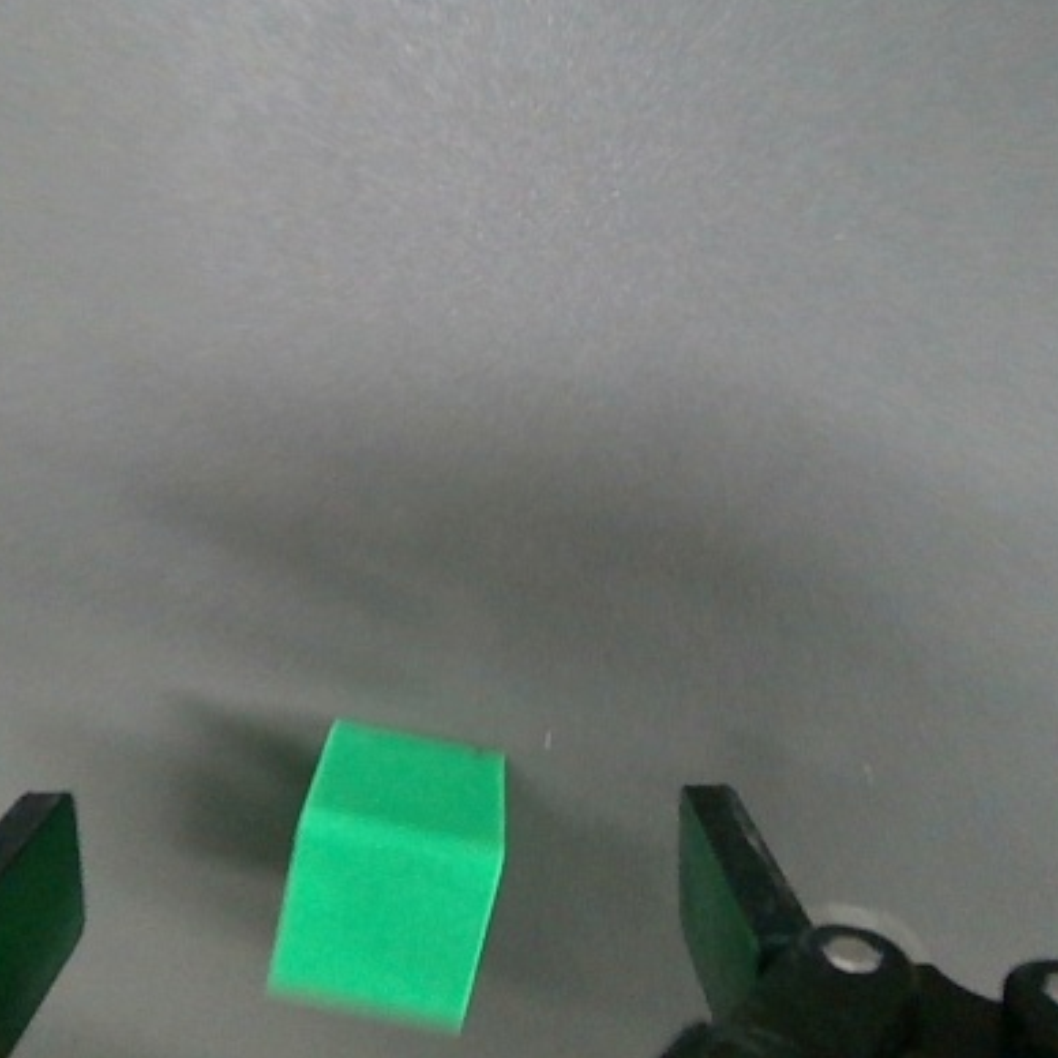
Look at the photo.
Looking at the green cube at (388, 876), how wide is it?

3 cm

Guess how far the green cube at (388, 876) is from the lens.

17 cm

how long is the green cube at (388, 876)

5 cm

